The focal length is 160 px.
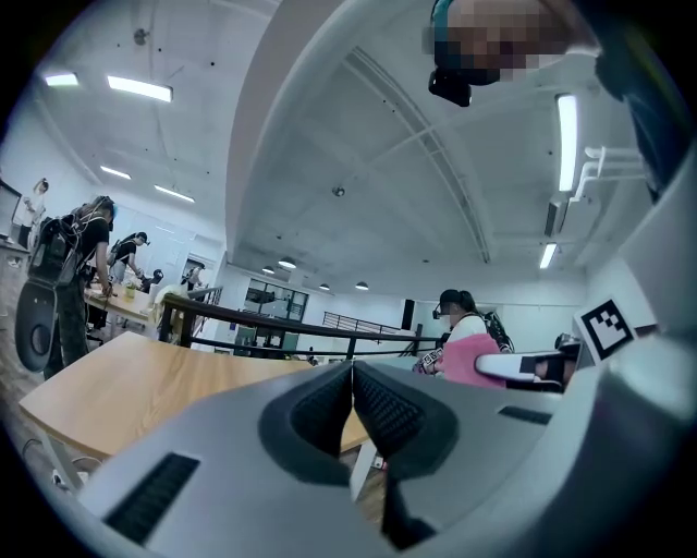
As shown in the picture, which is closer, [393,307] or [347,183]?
[347,183]

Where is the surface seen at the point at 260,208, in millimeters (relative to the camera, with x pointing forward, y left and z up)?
(3837, 2284, 1839)

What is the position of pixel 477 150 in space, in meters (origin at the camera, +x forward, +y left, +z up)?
(1.519, -1.739, 1.714)

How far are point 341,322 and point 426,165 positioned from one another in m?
5.657

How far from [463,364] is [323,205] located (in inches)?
155.49

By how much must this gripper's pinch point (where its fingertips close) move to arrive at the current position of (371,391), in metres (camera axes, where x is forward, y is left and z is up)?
(-0.025, -0.006, -0.013)

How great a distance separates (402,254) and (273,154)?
4.415 metres

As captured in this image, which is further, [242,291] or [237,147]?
[242,291]

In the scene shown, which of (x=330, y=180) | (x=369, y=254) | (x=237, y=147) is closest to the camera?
(x=237, y=147)

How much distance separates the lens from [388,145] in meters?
2.031

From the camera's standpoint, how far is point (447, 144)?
159.2 cm

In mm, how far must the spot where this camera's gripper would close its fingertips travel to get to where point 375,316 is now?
6449

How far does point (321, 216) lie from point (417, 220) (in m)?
2.339

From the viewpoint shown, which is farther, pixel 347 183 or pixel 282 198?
pixel 282 198

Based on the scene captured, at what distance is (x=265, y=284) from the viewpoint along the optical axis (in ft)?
19.689

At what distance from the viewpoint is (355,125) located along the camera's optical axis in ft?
5.963

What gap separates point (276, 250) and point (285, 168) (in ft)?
11.957

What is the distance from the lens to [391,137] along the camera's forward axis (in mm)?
1896

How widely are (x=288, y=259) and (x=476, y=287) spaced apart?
5811 millimetres

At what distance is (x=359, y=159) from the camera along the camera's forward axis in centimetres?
238.7

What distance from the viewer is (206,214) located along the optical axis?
4.231 m

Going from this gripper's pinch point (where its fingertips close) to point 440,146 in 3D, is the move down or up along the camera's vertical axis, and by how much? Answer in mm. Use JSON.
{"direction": "up", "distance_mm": 1739}

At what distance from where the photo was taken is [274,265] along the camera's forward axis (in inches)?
242.88

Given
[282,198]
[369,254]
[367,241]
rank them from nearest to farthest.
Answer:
1. [282,198]
2. [367,241]
3. [369,254]

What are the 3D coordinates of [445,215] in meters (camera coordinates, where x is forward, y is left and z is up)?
(3.133, -2.134, 1.379)

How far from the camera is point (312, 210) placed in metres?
3.824

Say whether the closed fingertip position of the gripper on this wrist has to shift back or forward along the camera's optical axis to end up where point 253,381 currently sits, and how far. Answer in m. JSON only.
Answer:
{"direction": "forward", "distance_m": 0.511}
